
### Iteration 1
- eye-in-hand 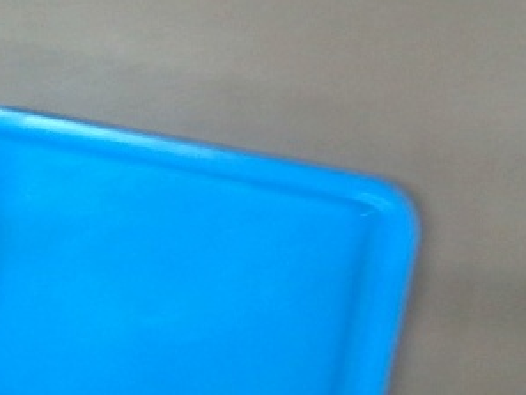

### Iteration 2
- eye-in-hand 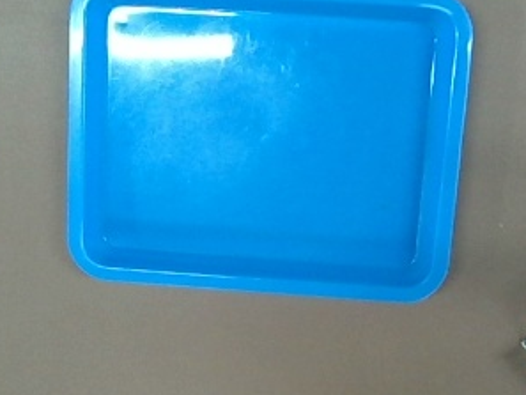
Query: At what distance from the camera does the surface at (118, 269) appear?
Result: ~609 millimetres
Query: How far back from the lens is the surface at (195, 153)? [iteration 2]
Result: ~614 millimetres
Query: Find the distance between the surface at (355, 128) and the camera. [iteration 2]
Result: ~602 millimetres
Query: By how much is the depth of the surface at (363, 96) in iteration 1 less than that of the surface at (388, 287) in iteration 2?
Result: 141 millimetres
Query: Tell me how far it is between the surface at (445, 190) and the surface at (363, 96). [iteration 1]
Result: ~83 millimetres
